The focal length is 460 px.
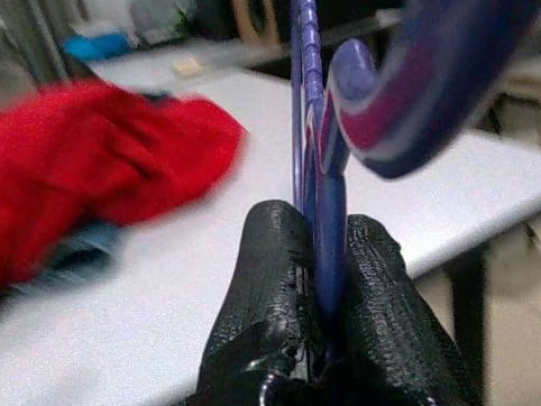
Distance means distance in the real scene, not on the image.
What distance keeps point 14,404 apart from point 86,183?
0.541ft

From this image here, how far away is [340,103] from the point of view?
5.9 cm

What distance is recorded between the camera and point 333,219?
0.067m

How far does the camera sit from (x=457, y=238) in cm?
31.9

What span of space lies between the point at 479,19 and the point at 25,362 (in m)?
0.327

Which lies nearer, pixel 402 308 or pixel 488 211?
pixel 402 308

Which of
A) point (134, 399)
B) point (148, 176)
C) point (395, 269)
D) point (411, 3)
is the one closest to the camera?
point (411, 3)

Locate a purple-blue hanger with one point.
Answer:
(314,140)

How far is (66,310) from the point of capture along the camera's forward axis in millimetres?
332

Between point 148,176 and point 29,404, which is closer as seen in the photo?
point 29,404

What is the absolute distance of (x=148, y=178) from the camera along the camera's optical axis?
411mm

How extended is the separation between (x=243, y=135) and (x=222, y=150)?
71 mm

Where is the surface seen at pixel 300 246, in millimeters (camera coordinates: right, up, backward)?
(5, -7, -73)

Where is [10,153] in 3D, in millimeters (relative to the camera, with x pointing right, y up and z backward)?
(-201, 39, -355)

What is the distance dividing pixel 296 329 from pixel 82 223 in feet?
1.143

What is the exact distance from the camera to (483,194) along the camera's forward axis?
0.360 meters

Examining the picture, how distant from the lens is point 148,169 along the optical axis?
1.336ft

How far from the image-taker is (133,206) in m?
0.392
